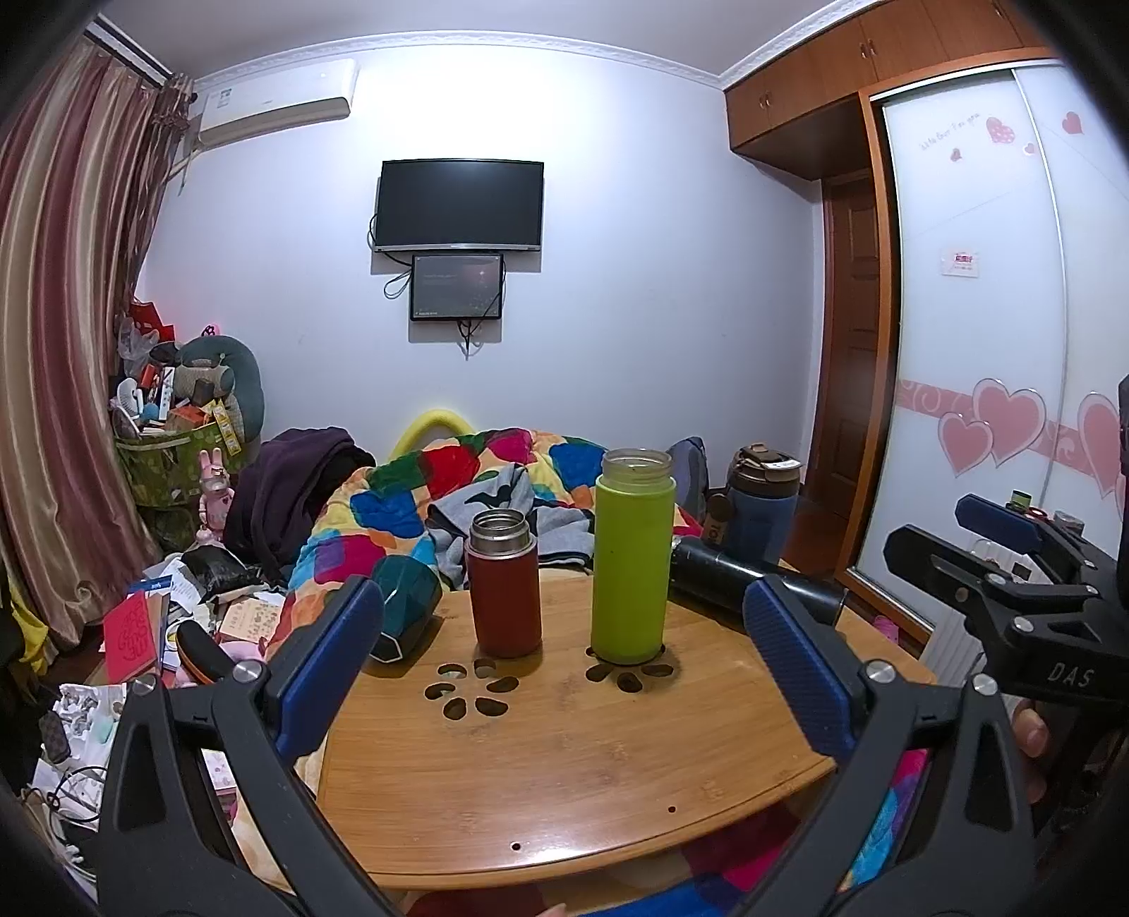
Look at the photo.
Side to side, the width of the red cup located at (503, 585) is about 5.9 centimeters.
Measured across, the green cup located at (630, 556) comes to 5.9 centimeters.
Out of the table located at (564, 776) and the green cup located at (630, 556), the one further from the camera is the green cup.
